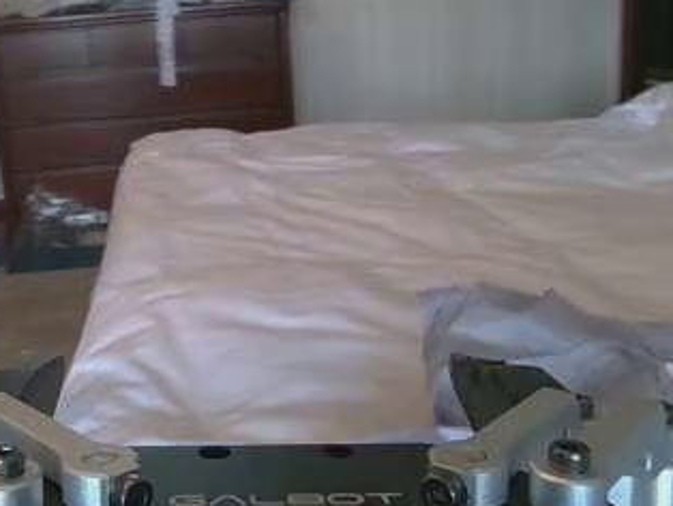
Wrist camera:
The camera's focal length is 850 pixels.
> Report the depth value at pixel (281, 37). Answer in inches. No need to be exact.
126 in
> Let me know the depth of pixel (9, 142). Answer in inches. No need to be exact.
122 in
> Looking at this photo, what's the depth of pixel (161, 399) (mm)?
676 mm
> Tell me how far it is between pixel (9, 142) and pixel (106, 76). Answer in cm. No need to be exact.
46 cm
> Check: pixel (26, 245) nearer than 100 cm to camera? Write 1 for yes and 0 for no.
0
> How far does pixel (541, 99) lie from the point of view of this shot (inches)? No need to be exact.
158 in
